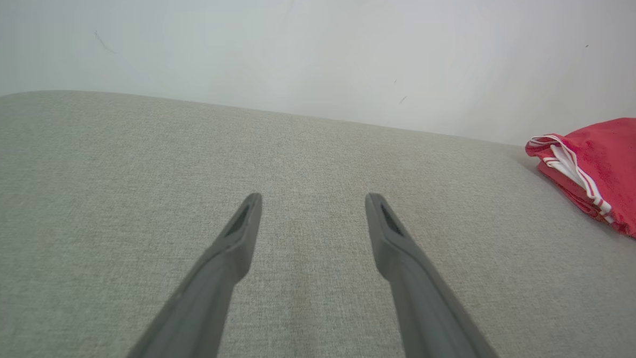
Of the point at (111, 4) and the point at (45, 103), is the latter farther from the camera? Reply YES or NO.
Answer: NO
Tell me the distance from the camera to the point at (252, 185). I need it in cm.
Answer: ~21.9 centimeters
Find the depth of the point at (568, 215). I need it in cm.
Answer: ~30.1 centimeters
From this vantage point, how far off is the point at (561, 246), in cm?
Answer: ~25.0 centimeters
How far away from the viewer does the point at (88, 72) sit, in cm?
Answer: ~42.3 centimeters
